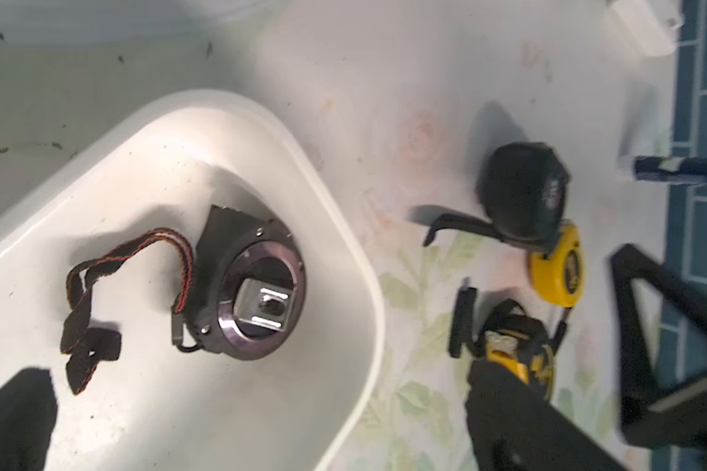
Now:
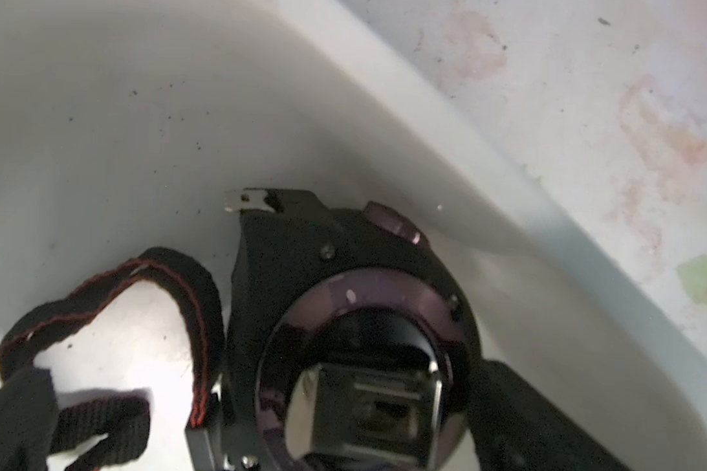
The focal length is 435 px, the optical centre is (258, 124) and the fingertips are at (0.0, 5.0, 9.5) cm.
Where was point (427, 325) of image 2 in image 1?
[294, 270]
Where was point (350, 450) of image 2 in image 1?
[255, 320]
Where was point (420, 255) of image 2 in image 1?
[291, 242]
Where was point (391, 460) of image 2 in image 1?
[271, 325]
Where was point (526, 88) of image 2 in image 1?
[329, 182]
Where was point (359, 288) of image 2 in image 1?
[269, 249]
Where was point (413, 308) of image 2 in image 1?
[290, 261]
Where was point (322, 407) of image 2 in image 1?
[247, 298]
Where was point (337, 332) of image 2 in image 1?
[258, 266]
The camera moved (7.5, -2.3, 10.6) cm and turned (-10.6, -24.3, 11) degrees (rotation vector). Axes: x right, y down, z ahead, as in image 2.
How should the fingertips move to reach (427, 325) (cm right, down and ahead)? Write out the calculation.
Same point in image 1: (294, 270)
Lens distortion: small
Without the rotation = (294, 270) rotated by (10.6, 24.3, -11) degrees = (516, 169)
Shift in y = 169 - 325 = -156 px
Pixels from centre = 169 - 124 = 45 px
Depth = (focal length · move down - pixels from centre · move ahead) / shift = (435 · (-2.3) - 45 · 10.6) / (-156) = (-1000.5 - 477) / (-156) = -1477.5 / (-156) = 9.5 cm
Right of the camera ≈ 3.7 cm
Down from the camera ≈ 4.1 cm
From the fingertips = (right, down, depth) - fingertips = (3.7, 4.1, 9.5) - (0.0, 5.0, 9.5) = (3.7, -0.9, 0.0) cm
Between the fingers? maybe
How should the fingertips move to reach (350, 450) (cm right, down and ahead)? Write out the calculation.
Same point in image 1: (255, 320)
Lens distortion: small
Without the rotation = (255, 320) rotated by (10.6, 24.3, -11) degrees = (477, 223)
Shift in y = 223 - 450 = -227 px
Pixels from centre = 223 - 124 = 99 px
Depth = (focal length · move down - pixels from centre · move ahead) / shift = (435 · (-2.3) - 99 · 10.6) / (-227) = (-1000.5 - 1049.4) / (-227) = -2049.9 / (-227) = 9.0 cm
Right of the camera ≈ 1.9 cm
Down from the camera ≈ 6.3 cm
From the fingertips = (right, down, depth) - fingertips = (1.9, 6.3, 9.0) - (0.0, 5.0, 9.5) = (1.9, 1.3, -0.5) cm
Between the fingers? yes
